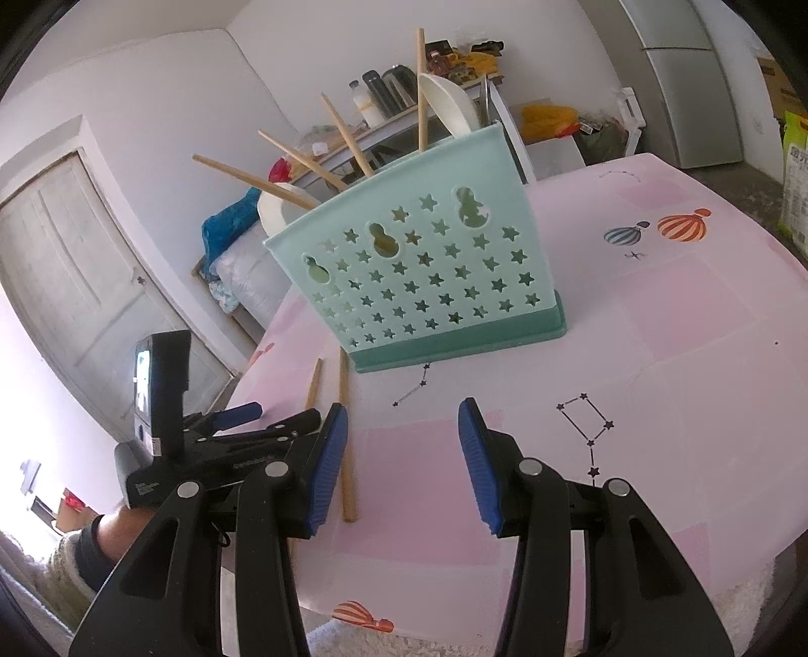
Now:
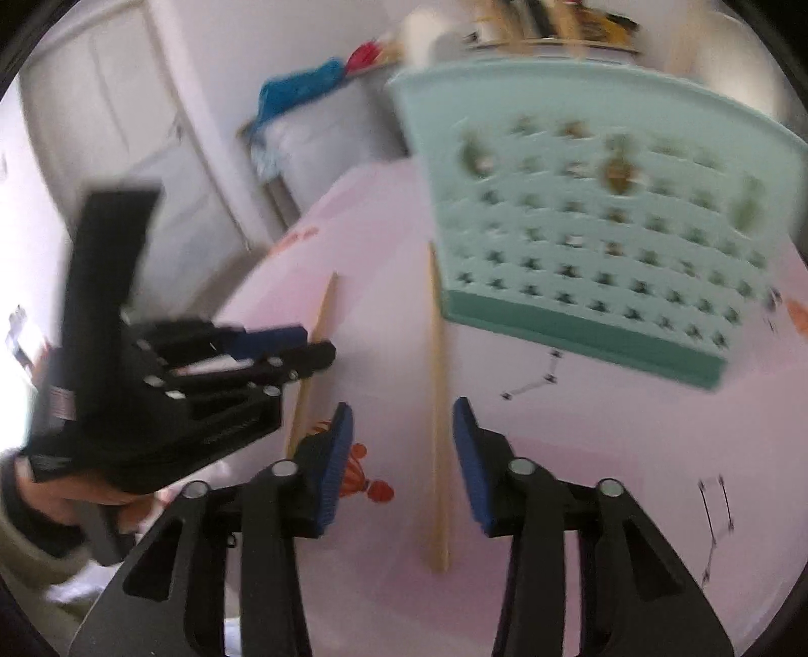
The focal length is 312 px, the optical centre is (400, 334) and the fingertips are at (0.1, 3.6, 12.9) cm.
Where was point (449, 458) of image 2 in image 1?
[351, 451]
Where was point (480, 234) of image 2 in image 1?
[343, 313]
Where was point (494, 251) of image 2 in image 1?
[356, 319]
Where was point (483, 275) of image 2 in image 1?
[359, 336]
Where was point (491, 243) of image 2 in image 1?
[351, 315]
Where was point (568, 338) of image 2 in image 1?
[429, 353]
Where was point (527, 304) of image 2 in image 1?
[392, 342]
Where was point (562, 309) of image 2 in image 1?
[412, 335]
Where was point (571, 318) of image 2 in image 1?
[421, 338]
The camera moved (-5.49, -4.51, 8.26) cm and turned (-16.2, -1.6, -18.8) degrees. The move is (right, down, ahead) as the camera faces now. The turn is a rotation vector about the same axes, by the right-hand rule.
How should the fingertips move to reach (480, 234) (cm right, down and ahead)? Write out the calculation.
Match in image 1: (343, 313)
Lens distortion: small
With the camera's turn undone = (343, 313) rotated by (16.2, 1.6, 18.8) degrees = (374, 205)
Shift in x = 374 - 480 = -106 px
Pixels from centre = 374 - 400 = -26 px
Depth = (focal length * move right - pixels from centre * move ahead) / shift = (312 * (-5.49) - (-26) * 8.26) / (-106) = (-1712.88 - (-214.76)) / (-106) = -1498.12 / (-106) = 14.1 cm
Right of the camera: about 3.9 cm
Down from the camera: about -4.8 cm
From the fingertips = (right, down, depth) - fingertips = (3.9, -4.8, 14.1) - (0.1, 3.6, 12.9) = (3.8, -8.4, 1.2) cm
Between the fingers? no
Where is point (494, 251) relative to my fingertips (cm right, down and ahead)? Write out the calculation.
Match in image 1: (356, 319)
Lens distortion: small
With the camera's turn undone = (356, 319) rotated by (16.2, 1.6, 18.8) degrees = (385, 216)
Shift in x = 385 - 494 = -109 px
Pixels from centre = 385 - 400 = -15 px
Depth = (focal length * move right - pixels from centre * move ahead) / shift = (312 * (-5.49) - (-15) * 8.26) / (-109) = (-1712.88 - (-123.9)) / (-109) = -1588.98 / (-109) = 14.6 cm
Right of the camera: about 4.7 cm
Down from the camera: about -4.1 cm
From the fingertips = (right, down, depth) - fingertips = (4.7, -4.1, 14.6) - (0.1, 3.6, 12.9) = (4.6, -7.7, 1.7) cm
Between the fingers? no
